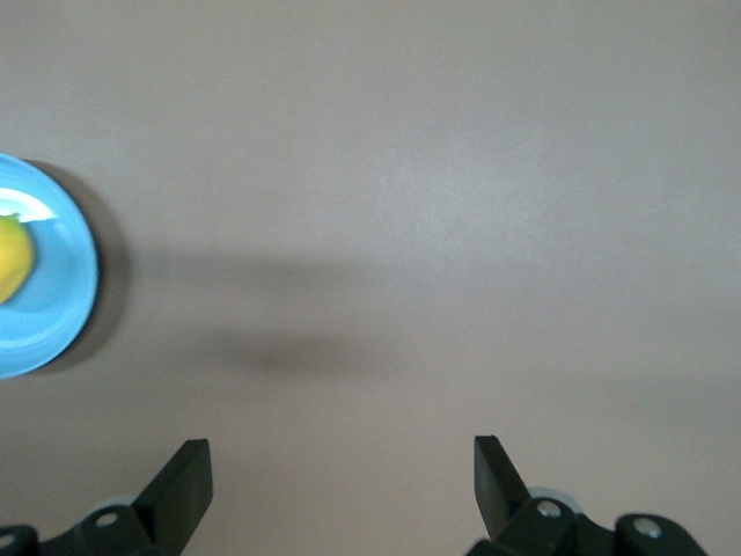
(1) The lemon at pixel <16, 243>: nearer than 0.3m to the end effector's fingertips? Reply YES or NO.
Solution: NO
